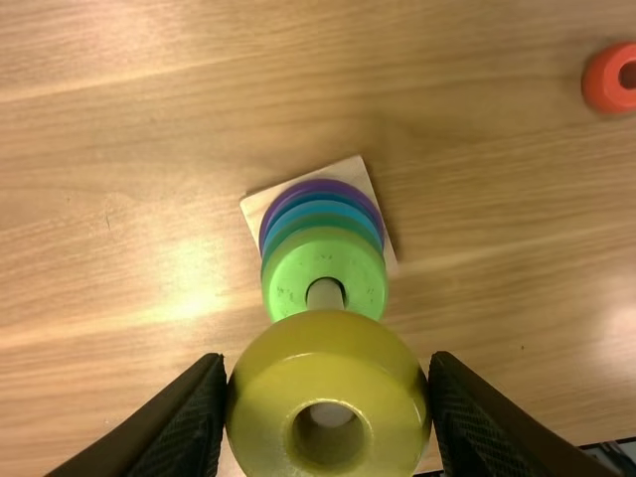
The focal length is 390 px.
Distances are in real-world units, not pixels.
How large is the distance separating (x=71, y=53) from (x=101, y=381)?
0.233 metres

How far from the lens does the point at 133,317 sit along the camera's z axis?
0.284m

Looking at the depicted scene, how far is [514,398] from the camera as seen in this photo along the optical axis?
1.033ft

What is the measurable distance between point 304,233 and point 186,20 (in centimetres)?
17.4

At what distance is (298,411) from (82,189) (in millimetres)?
246

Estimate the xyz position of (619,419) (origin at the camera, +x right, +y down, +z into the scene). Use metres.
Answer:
(0.251, 0.154, 0.324)

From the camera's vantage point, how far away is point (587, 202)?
0.280m

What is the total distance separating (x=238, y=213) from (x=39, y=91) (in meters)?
0.147

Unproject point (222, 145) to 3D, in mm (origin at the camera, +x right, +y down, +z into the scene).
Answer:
(-66, -61, 259)

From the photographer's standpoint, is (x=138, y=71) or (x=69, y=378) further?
(x=69, y=378)

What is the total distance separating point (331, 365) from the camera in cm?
8.3

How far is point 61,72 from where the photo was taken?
24.4 centimetres

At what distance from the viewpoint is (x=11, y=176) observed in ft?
0.845

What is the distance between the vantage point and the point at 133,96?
250 millimetres

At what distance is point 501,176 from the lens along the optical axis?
0.272 meters

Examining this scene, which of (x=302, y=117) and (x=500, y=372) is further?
(x=500, y=372)

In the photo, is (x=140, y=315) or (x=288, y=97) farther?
(x=140, y=315)
